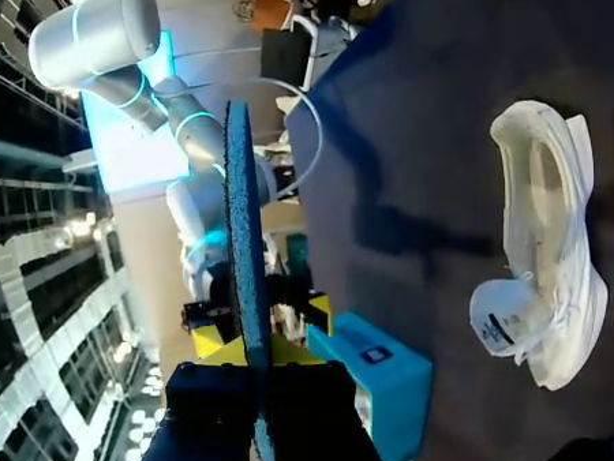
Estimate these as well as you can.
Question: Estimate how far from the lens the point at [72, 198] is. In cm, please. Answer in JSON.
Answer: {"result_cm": 486.4}

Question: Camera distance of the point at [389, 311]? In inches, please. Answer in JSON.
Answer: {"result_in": 24.0}

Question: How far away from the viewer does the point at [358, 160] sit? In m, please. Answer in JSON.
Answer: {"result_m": 0.623}

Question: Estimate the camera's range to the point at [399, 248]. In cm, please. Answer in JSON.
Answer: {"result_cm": 54.7}

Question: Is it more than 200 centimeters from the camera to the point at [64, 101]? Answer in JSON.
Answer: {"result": true}

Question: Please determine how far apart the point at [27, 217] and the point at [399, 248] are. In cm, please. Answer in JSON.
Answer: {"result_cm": 576.5}

